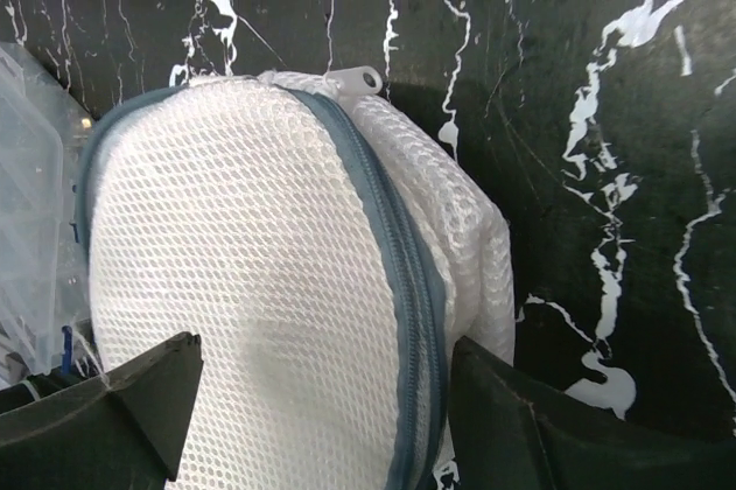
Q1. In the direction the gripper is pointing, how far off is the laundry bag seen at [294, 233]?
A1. 0.8 in

